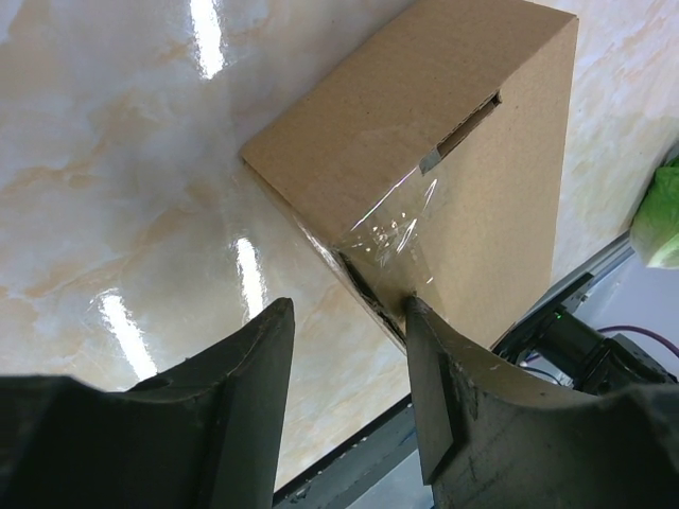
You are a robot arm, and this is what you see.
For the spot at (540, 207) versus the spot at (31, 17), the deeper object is the spot at (540, 207).
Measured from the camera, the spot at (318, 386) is 0.253 m away.
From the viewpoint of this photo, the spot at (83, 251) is 0.118 m away.
